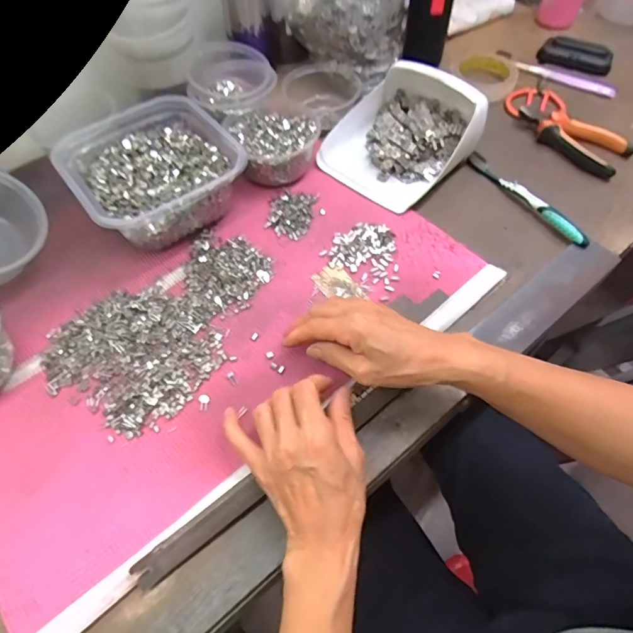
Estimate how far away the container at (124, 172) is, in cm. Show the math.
Edges: (86, 212), (231, 134)
Actual size across the view ≈ 19.1 cm
Size in the image = √((231 − 86)² + (212 − 134)²) = 165 px
Focal length ≈ 450 px
Depth = focal length × actual size ÷ size in the image = 450 × 19.1 ÷ 165 = 52.1 cm
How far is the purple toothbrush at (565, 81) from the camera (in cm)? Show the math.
Edges: (514, 62), (616, 94)
Actual size across the view ≈ 16.5 cm
Size in the image = √((616 − 514)² + (94 − 62)²) = 107 px
Depth = focal length × actual size ÷ size in the image = 450 × 16.5 ÷ 107 = 69.4 cm
